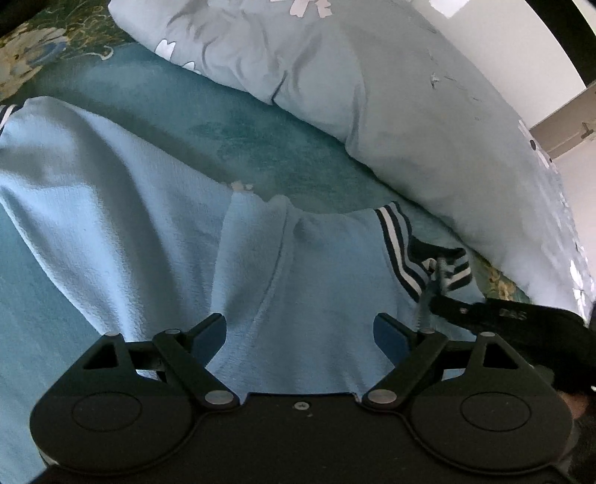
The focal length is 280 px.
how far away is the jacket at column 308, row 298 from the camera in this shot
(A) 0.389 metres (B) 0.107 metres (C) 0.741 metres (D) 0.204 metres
(D) 0.204 metres
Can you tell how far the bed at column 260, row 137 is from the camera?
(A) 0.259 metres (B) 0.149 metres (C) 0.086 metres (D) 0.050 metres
(A) 0.259 metres
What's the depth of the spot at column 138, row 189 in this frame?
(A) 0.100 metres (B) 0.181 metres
(B) 0.181 metres
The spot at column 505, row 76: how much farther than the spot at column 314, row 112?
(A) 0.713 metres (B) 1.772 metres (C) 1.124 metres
(A) 0.713 metres
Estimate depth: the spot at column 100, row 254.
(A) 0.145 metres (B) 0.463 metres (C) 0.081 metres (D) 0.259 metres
(A) 0.145 metres
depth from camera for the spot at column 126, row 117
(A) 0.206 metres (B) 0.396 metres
(A) 0.206 metres
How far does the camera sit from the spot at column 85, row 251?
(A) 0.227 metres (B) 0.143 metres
(B) 0.143 metres
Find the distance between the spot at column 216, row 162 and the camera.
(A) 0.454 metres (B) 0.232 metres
(B) 0.232 metres
